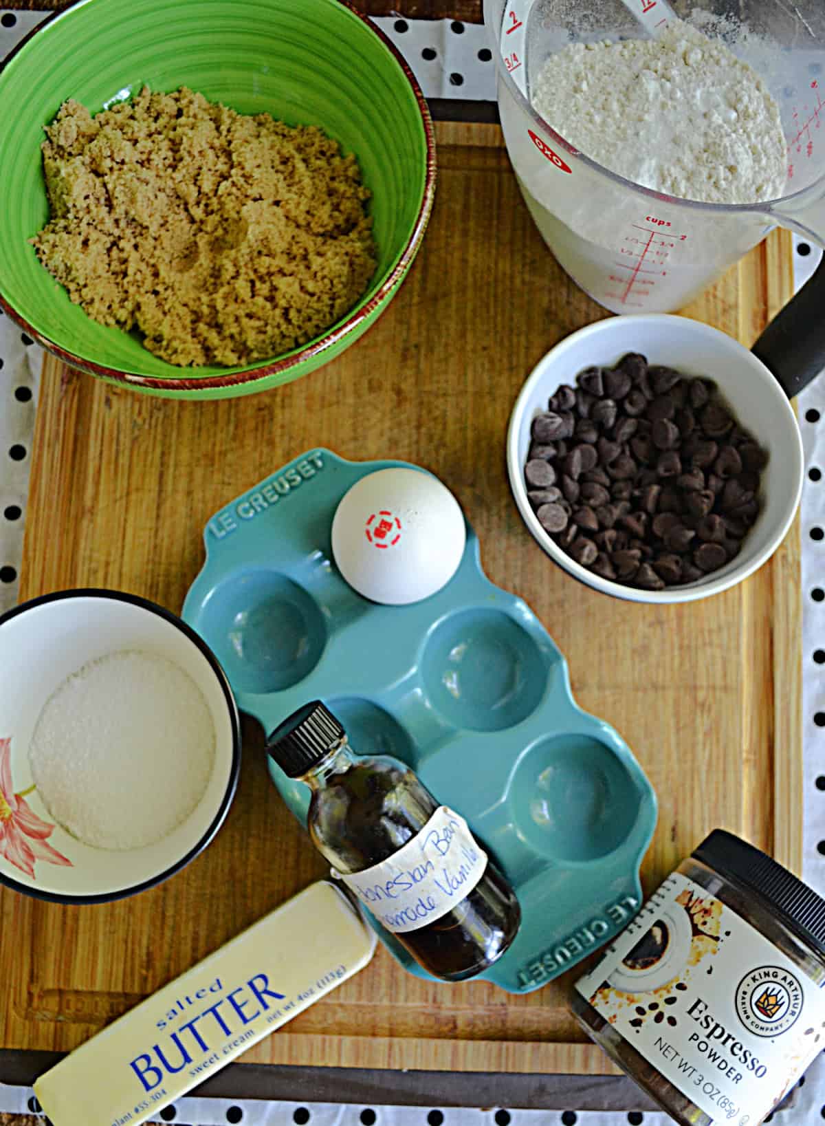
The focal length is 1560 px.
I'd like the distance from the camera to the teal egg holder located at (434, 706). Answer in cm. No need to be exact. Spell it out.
fifty-two centimetres

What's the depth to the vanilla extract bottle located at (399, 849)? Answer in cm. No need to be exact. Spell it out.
forty-seven centimetres

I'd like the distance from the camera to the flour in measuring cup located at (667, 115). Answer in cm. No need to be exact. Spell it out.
forty-nine centimetres

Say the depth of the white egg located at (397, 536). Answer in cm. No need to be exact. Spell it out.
forty-nine centimetres

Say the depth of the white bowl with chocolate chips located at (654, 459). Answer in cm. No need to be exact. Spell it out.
fifty-three centimetres

